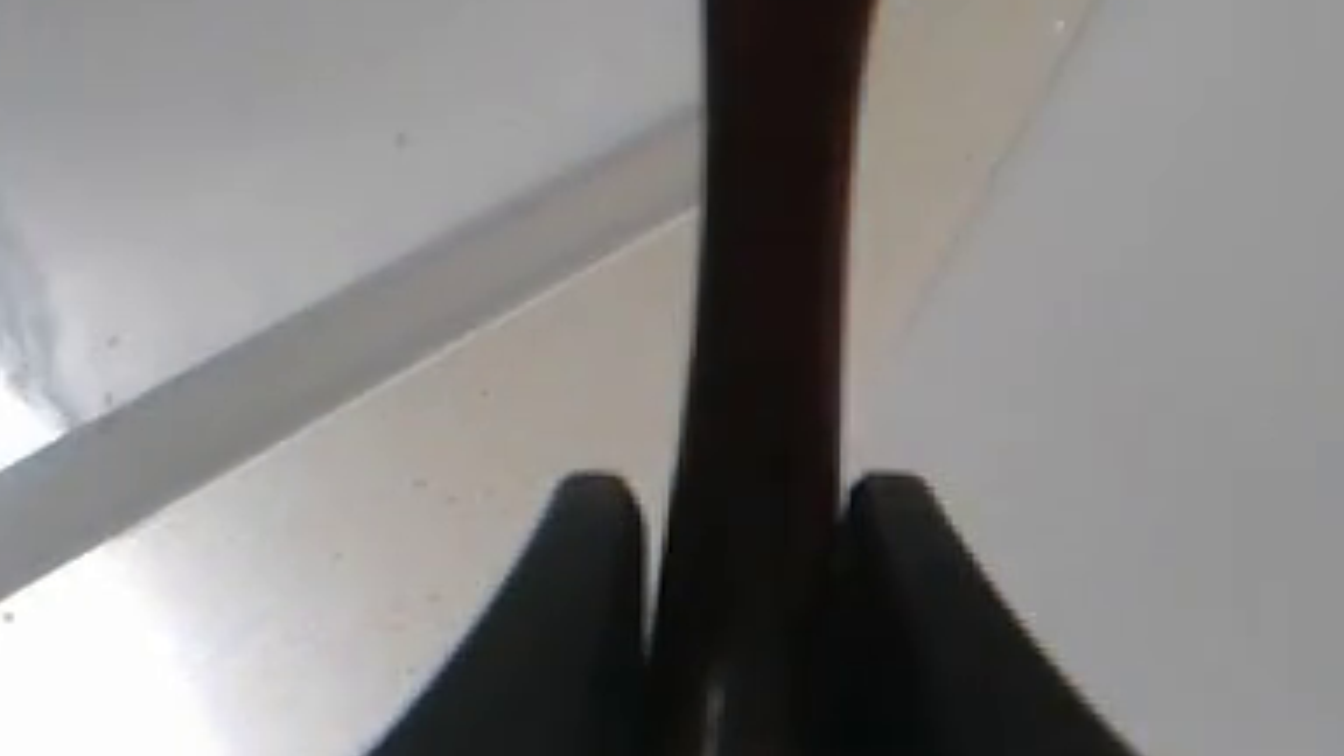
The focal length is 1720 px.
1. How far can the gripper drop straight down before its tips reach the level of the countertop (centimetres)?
11.2
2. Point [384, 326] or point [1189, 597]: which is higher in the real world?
point [1189, 597]
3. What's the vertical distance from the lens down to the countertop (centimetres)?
12.8
